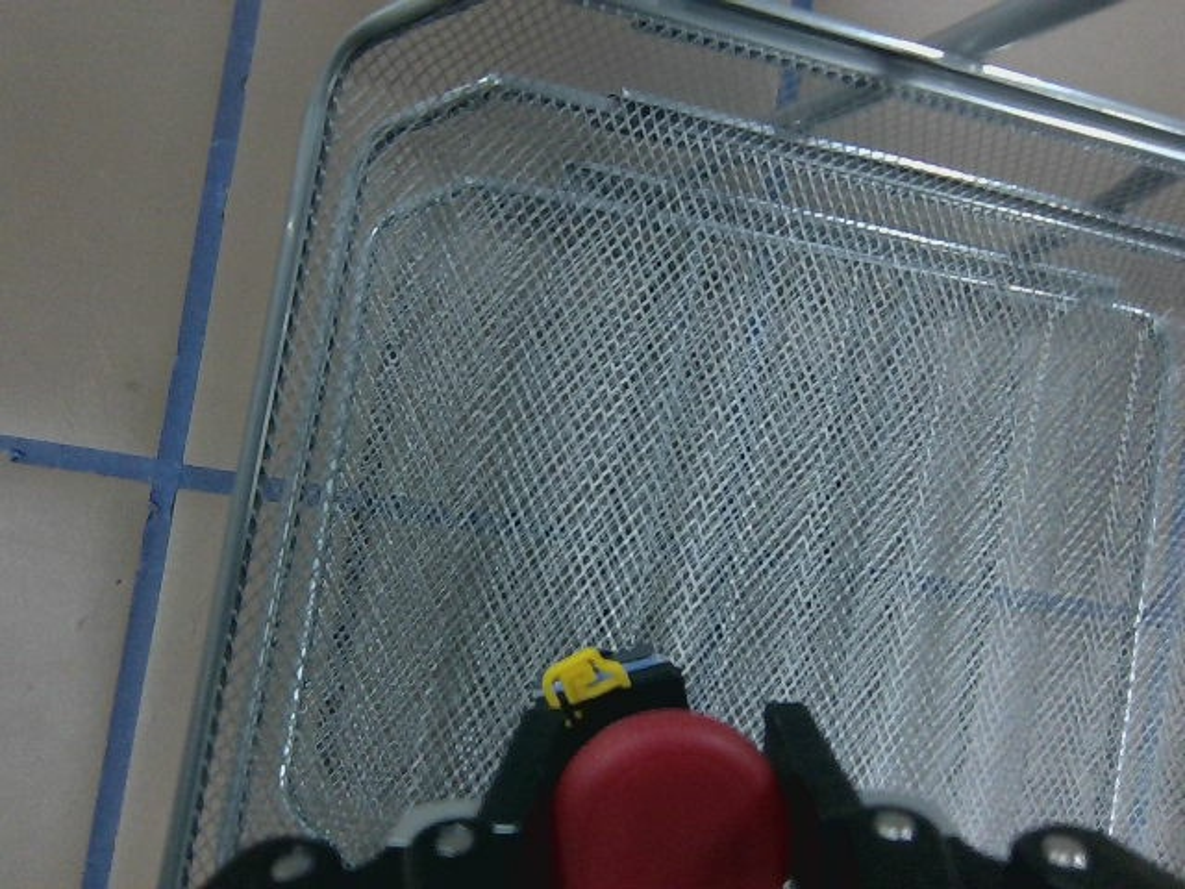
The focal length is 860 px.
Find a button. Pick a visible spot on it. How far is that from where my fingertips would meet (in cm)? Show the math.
Where the fingertips would meet: pixel (660, 756), depth ≈ 16.0 cm
Button: pixel (669, 808), depth ≈ 12.9 cm
Ahead = object depth − fingertip depth = 12.9 − 16.0 = -3.1 cm
Right of the fingertips ≈ -0.1 cm
Down from the fingertips ≈ -0.3 cm
Straight-line distance = √(ahead² + right² + down²) = √((-3.1)² + (-0.1)² + (-0.3)²) = 3.1 cm
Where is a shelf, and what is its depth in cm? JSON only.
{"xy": [743, 462], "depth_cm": 37.3}
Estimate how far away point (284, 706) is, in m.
0.354
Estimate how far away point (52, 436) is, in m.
0.339
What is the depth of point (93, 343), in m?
0.342
